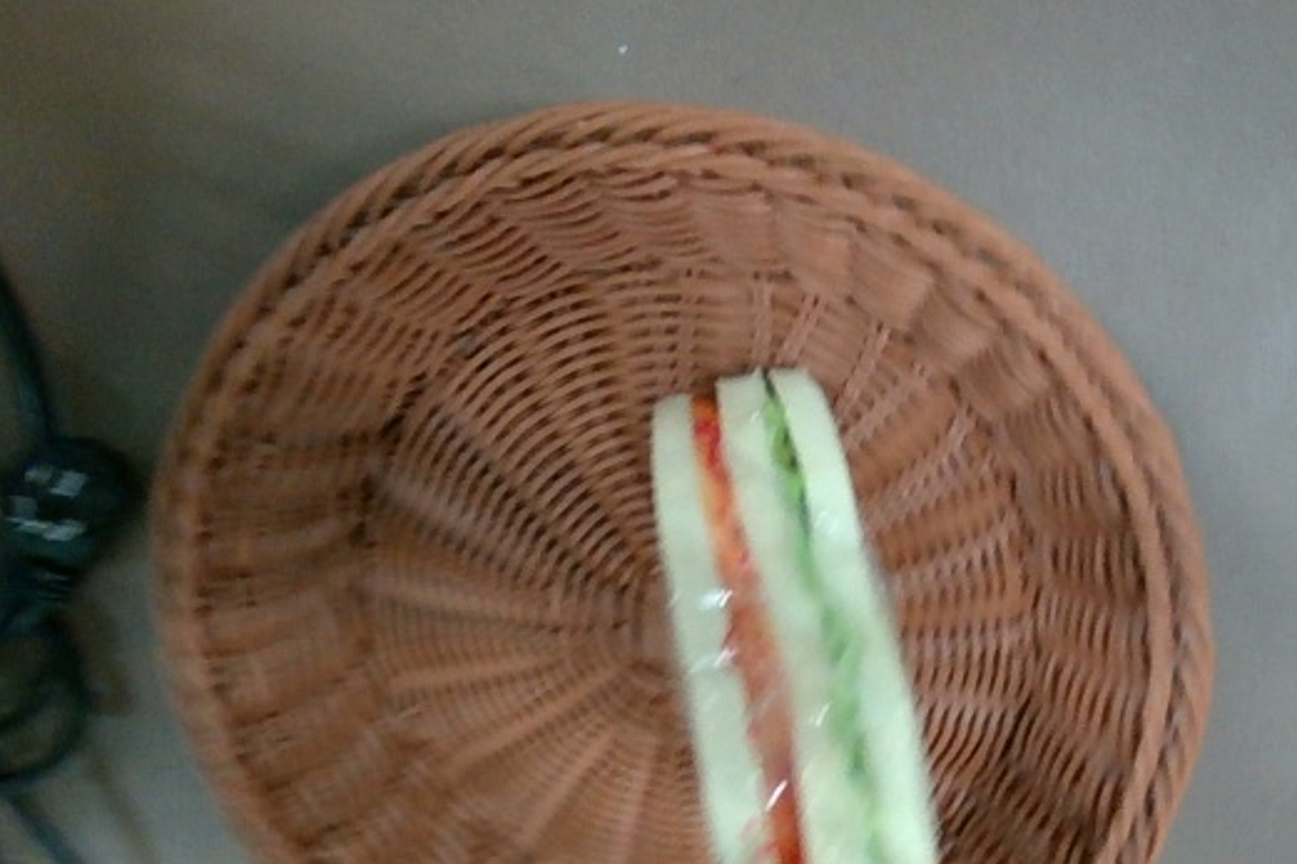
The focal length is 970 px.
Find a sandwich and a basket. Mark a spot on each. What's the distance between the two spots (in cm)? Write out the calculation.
Sandwich: at (785, 666), depth ≈ 21.5 cm
Basket: at (426, 544), depth ≈ 30.7 cm
Difference across the image ≈ 11.7 cm
Depth difference = 30.7 − 21.5 = 9.2 cm
Distance = √(difference across the image² + depth difference²) = √(11.7² + 9.2²) = 14.9 cm
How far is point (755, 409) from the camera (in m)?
0.254
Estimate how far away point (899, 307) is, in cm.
25.9
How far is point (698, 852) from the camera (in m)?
0.327
